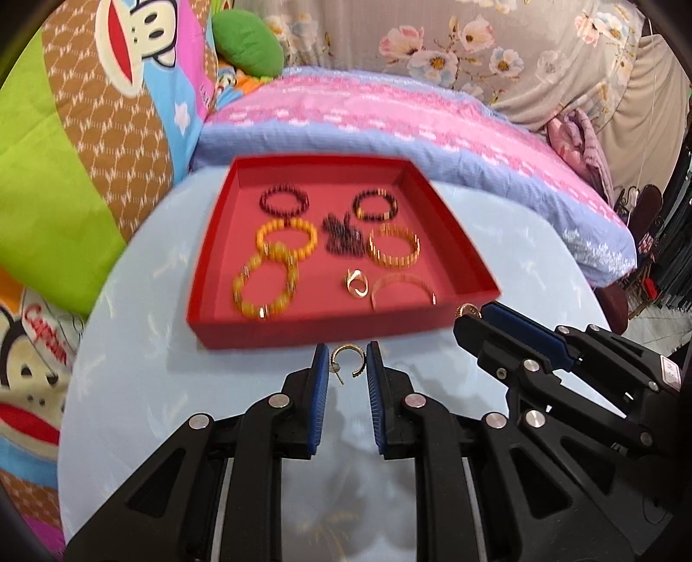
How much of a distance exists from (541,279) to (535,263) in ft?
0.10

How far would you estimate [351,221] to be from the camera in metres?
0.30

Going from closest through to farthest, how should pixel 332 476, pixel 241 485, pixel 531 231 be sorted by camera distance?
pixel 241 485 → pixel 332 476 → pixel 531 231

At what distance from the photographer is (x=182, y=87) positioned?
0.29 metres

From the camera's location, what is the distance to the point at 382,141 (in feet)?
1.34

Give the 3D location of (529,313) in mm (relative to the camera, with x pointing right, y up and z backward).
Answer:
(207, -37, -248)

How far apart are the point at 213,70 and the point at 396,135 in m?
0.45

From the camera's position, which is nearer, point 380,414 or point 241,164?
point 380,414

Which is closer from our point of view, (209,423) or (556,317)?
(209,423)

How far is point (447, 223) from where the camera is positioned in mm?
266

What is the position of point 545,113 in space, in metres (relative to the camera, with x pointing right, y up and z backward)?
(0.915, 0.770, -0.775)

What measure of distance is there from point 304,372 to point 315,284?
0.486ft

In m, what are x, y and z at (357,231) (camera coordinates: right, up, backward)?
(0.012, 0.053, -0.282)

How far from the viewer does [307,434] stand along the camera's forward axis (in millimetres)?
68

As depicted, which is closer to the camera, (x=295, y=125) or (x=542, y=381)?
(x=542, y=381)

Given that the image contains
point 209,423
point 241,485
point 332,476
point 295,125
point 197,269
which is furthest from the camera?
point 295,125

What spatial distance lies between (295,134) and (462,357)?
0.41 meters

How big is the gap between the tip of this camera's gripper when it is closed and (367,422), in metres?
0.08

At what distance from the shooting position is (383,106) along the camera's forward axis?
0.57m

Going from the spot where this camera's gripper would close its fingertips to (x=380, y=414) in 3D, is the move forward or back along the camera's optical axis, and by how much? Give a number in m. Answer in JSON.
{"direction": "back", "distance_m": 0.055}

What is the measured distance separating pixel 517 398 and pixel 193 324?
179 millimetres

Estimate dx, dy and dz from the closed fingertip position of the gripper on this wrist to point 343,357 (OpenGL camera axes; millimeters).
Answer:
(-2, -24, -70)

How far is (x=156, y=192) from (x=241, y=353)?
0.27m

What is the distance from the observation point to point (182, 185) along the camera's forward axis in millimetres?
328

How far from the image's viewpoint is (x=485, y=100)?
90.1 cm

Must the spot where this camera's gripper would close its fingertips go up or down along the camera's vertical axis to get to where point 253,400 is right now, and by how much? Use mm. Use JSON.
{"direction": "down", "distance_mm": 51}

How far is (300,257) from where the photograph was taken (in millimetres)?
257
